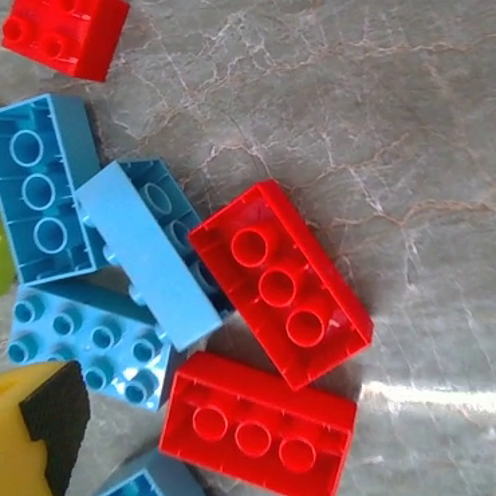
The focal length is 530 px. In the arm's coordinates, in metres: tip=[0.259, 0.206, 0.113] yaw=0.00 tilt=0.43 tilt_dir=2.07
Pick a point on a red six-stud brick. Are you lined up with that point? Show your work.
Red six-stud brick: at (282, 283)
Where the gripper would land: (373, 266)
Offset right in the image: about -0.029 m
Offset up in the image: about -0.003 m
Image right, in the arm's axes = (cos(yaw), sin(yaw)) = (cos(0.00), sin(0.00)) = (1.000, 0.000)
Image up, in the arm's axes = (-sin(yaw), cos(yaw)) = (0.000, 1.000)
Move = offset right * image right + offset up * image up = -0.029 * (1.000, 0.000) + (-0.003) * (0.000, 1.000) = (-0.029, -0.003) m
New position = tip + move = (0.259, 0.206) + (-0.029, -0.003) = (0.230, 0.203) m
Length of the move = sqrt((-0.029)^2 + (-0.003)^2) = 0.029 m
Lined up (within 0.02 m)? 0.029 >= 0.02, so no
